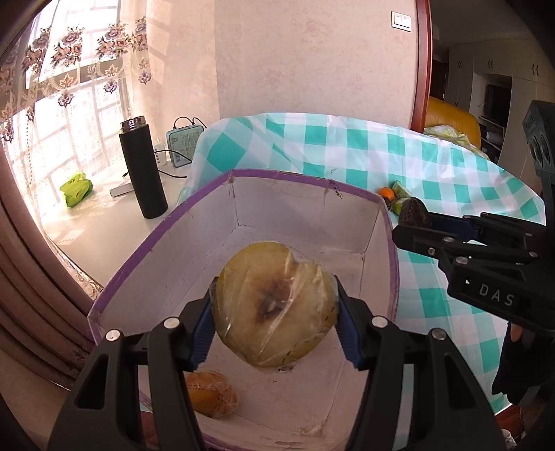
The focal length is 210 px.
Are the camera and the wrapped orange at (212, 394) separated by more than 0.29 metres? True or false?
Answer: false
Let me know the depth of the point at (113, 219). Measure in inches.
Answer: 16.4 inches
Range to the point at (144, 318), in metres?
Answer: 0.215 metres
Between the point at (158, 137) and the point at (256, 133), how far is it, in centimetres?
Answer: 77.1 centimetres
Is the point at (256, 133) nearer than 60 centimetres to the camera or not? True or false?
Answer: true
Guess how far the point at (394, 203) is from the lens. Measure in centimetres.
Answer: 44.3 centimetres
